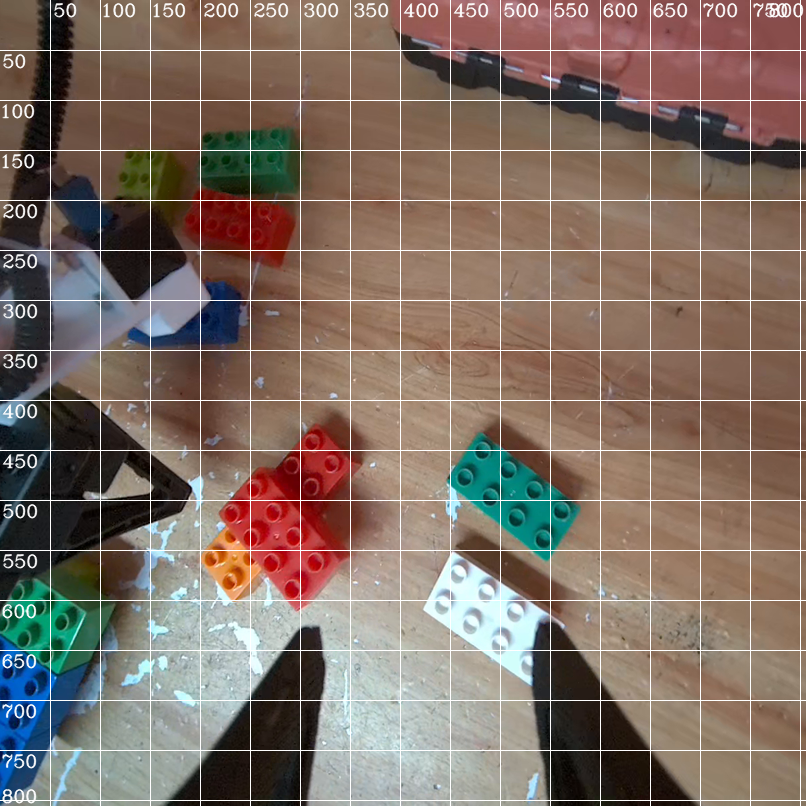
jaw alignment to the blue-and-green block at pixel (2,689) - 0.23 metres left, 0.15 metres down
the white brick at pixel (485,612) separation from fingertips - 0.15 metres
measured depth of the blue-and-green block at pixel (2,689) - 0.24 metres
